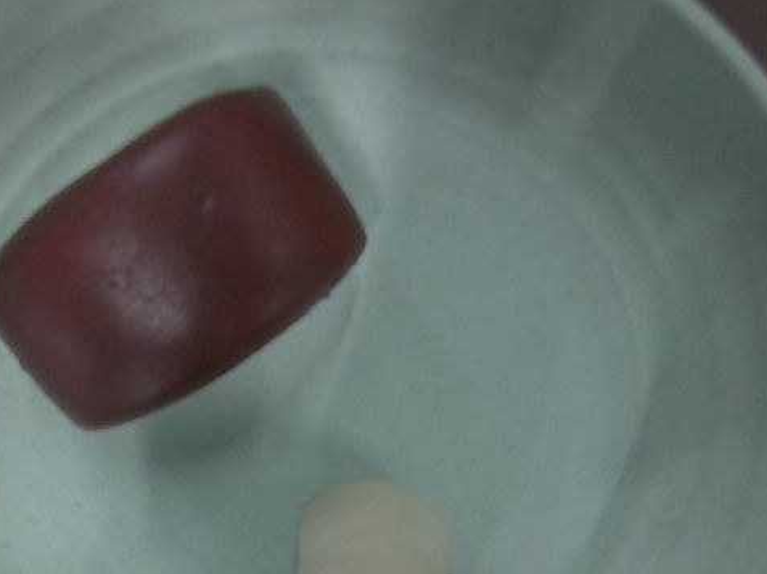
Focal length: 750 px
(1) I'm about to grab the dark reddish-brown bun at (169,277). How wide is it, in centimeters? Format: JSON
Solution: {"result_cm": 3.6}
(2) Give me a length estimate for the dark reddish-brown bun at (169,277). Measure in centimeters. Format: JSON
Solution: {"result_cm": 5.8}
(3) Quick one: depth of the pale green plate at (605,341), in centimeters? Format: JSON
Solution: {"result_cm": 15.3}
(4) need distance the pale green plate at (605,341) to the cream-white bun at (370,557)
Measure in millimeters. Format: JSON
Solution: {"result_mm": 65}
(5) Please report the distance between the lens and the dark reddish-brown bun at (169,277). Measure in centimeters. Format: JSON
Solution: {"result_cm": 10.8}
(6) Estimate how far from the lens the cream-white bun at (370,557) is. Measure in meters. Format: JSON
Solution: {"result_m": 0.140}
